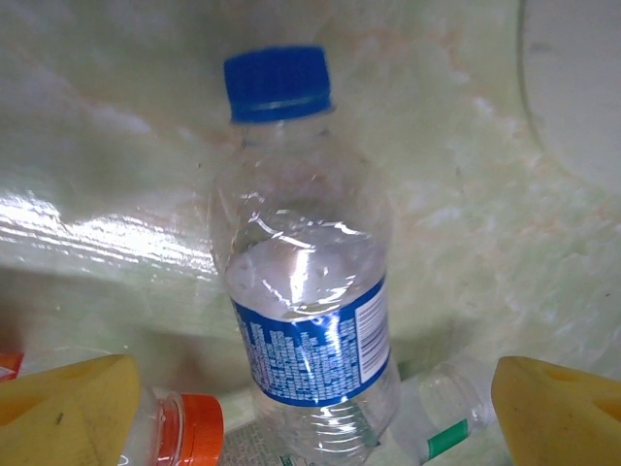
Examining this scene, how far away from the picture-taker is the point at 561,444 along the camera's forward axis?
7.0 centimetres

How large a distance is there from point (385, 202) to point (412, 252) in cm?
3.7

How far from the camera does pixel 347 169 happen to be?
16.2 centimetres

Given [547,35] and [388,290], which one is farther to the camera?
[388,290]

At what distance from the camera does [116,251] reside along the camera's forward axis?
14.0cm

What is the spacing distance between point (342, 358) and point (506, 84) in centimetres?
14.4

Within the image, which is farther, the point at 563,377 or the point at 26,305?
the point at 26,305

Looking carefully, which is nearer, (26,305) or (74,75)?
(74,75)

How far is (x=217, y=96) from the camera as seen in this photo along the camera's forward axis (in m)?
0.13

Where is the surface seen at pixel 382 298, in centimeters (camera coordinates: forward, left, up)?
(13.2, -2.5, -2.3)

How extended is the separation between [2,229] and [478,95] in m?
0.19

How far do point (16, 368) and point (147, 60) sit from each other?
103mm

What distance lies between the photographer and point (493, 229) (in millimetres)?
216

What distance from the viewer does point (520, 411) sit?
0.08 metres

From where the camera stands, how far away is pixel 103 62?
0.374ft

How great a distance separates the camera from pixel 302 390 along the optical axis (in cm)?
12.9

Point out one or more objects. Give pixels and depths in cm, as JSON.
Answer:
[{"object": "blue-capped bottle", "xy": [306, 300], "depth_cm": 11.5}, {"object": "green-labelled bottle", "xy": [451, 413], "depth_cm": 20.8}, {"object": "orange cap", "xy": [200, 427], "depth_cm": 14.9}]

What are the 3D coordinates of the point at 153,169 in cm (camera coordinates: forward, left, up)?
(13.3, 5.5, 2.2)
